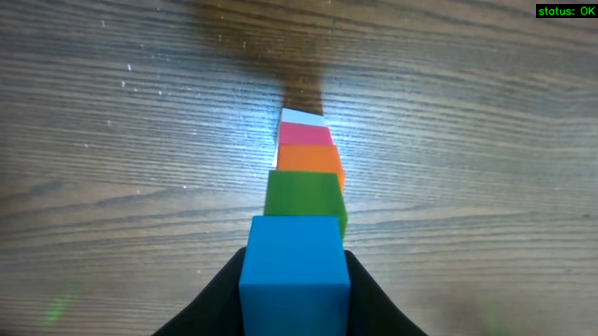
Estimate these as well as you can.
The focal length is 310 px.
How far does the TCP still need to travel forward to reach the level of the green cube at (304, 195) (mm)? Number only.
13
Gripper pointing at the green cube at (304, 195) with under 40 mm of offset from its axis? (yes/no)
yes
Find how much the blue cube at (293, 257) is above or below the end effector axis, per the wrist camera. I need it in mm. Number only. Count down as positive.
-17
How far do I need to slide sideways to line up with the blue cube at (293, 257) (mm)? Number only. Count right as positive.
-1
